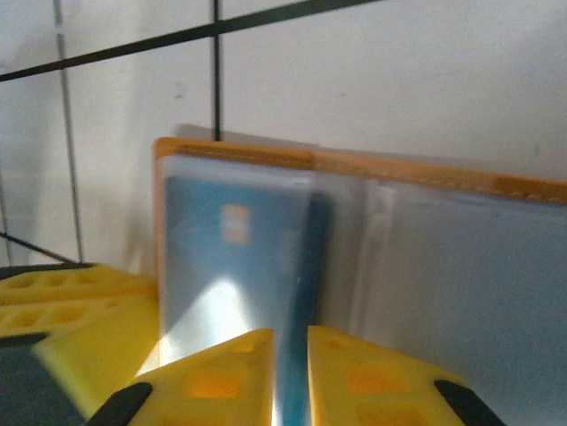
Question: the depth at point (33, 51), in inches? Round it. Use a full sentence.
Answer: Seen from the camera, point (33, 51) lies at a depth of 7 in.

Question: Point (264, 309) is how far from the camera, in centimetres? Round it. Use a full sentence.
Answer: The z-distance from the camera to point (264, 309) is 10 cm.

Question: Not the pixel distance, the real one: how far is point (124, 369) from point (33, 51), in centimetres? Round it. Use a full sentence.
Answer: The actual distance between point (124, 369) and point (33, 51) is close to 17 cm.

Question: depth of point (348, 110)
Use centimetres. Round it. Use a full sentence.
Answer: Relative to the camera, point (348, 110) sits at a depth of 9 cm.

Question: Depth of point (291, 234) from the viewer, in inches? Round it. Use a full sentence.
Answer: The estimated depth of point (291, 234) from the camera is 4 in.

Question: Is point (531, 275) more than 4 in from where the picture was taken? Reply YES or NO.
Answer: NO.

